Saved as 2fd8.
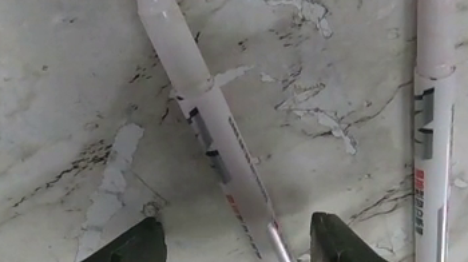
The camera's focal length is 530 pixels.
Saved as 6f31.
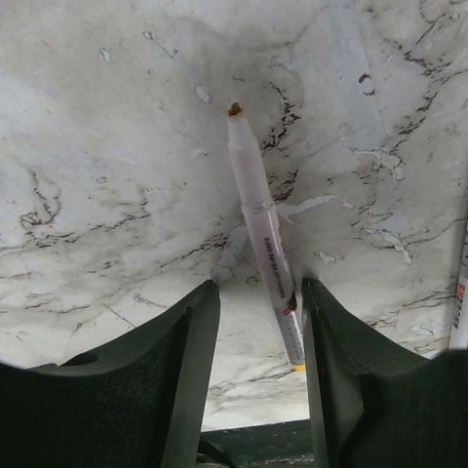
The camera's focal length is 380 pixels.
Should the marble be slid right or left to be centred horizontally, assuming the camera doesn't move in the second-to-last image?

right

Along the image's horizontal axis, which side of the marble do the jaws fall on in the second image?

right

